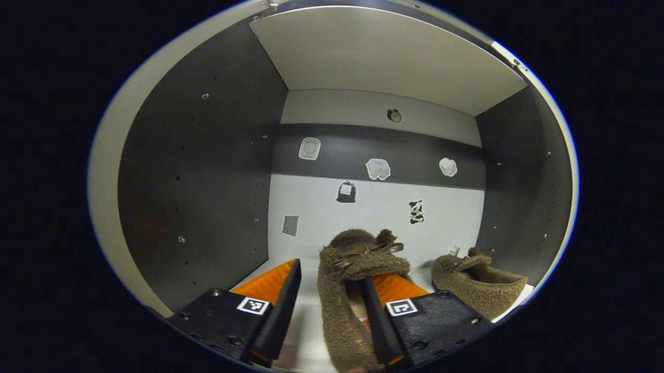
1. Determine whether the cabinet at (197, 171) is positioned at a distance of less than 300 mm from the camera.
Yes.
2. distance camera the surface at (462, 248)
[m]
0.281 m, roughly.
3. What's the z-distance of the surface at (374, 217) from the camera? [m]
The depth is 0.290 m.
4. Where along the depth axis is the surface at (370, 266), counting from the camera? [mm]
I'd estimate 115 mm.
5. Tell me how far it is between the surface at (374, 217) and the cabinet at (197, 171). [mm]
Close to 279 mm.
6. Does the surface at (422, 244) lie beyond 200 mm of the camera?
Yes.
